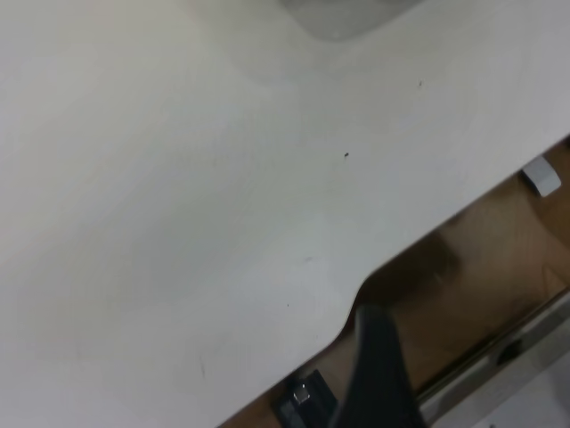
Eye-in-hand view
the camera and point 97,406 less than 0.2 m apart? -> No.
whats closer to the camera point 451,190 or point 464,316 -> Point 451,190.
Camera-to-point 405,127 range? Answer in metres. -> Maybe 0.443 m.
